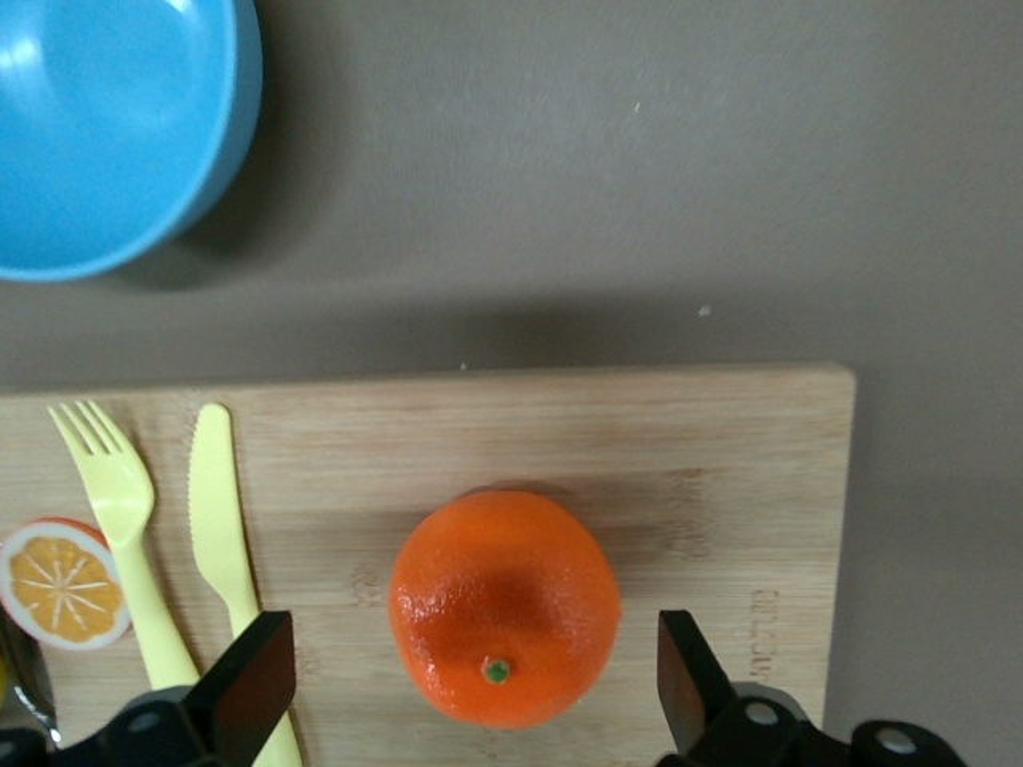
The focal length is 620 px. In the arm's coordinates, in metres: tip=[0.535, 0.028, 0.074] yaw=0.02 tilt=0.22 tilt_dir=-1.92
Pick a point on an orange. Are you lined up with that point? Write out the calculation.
Orange: pixel (504, 608)
Going straight down, the gripper lands at: (486, 582)
Offset right in the picture: about 0.005 m
Offset up in the picture: about -0.007 m
Picture right, in the arm's axes = (cos(yaw), sin(yaw)) = (cos(0.02), sin(0.02)) = (1.000, 0.020)
Picture up, in the arm's axes = (-sin(yaw), cos(yaw)) = (-0.020, 1.000)
Move = offset right * picture right + offset up * picture up = 0.005 * (1.000, 0.020) + (-0.007) * (-0.020, 1.000) = (0.005, -0.007) m
New position = tip + move = (0.535, 0.028) + (0.005, -0.007) = (0.540, 0.021) m
Length of the move = sqrt(0.005^2 + (-0.007)^2) = 0.009 m
Lined up (within 0.02 m)? 0.009 < 0.02, so yes
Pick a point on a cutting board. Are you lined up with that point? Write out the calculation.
Cutting board: pixel (705, 465)
Going straight down, the gripper lands at: (486, 582)
Offset right in the picture: about 0.073 m
Offset up in the picture: about 0.016 m
Picture right, in the arm's axes = (cos(yaw), sin(yaw)) = (cos(0.02), sin(0.02)) = (1.000, 0.020)
Picture up, in the arm's axes = (-sin(yaw), cos(yaw)) = (-0.020, 1.000)
Move = offset right * picture right + offset up * picture up = 0.073 * (1.000, 0.020) + 0.016 * (-0.020, 1.000) = (0.073, 0.017) m
New position = tip + move = (0.535, 0.028) + (0.073, 0.017) = (0.608, 0.045) m
Length of the move = sqrt(0.073^2 + 0.017^2) = 0.075 m
Lined up (within 0.02 m)? 0.075 >= 0.02, so no
